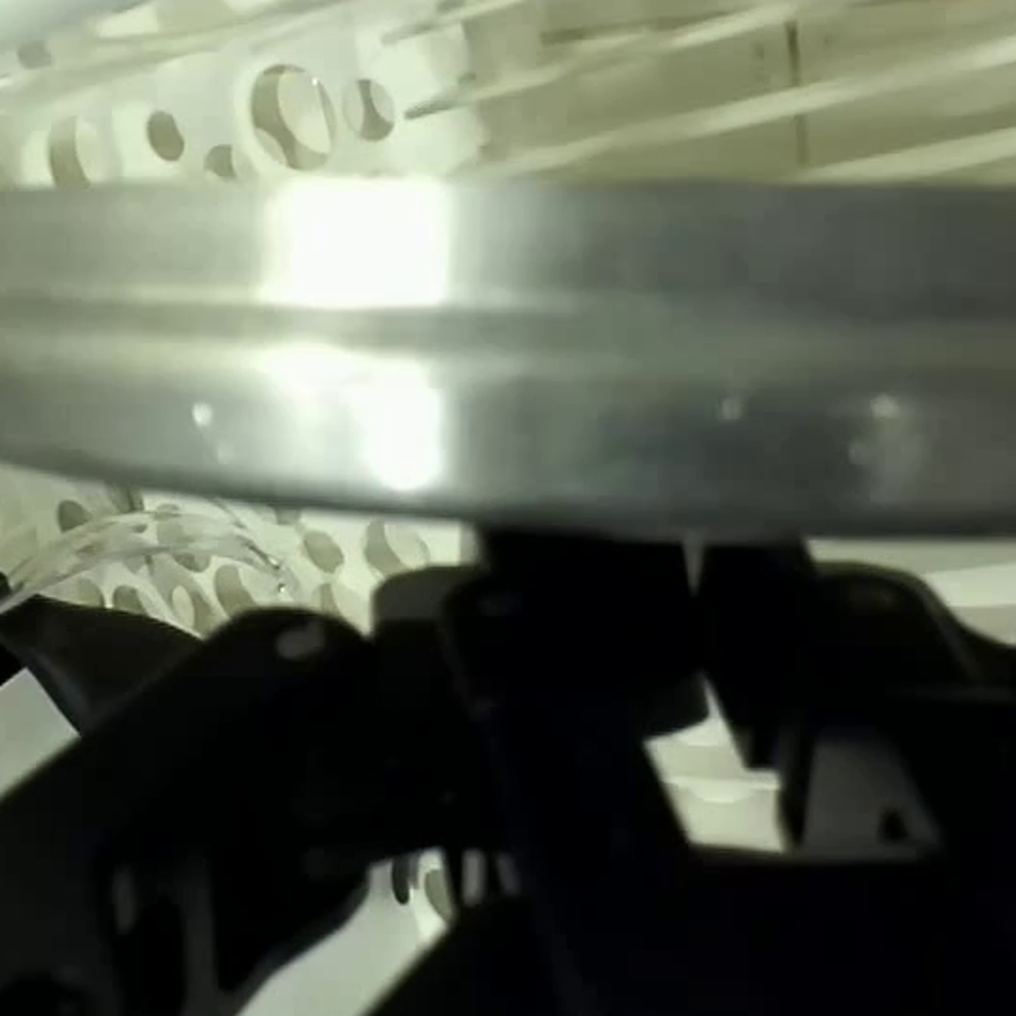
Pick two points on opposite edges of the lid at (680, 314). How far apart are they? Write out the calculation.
Physical size ≈ 2.4 cm
Opposite edges: (677, 534), (683, 182)
Size in pixels = sqrt((683 - 677)^2 + (534 - 182)^2) = 352 px
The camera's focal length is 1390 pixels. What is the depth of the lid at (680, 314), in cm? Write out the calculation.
Depth = focal length * physical size / size in pixels = 1390 * 2.4 / 352 = 9.5 cm
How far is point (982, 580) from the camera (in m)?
0.286
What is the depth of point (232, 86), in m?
0.324
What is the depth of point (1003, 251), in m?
0.092
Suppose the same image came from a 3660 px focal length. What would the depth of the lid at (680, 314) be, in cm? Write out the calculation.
Depth = focal length * physical size / size in pixels = 3660 * 2.4 / 352 = 25.0 cm
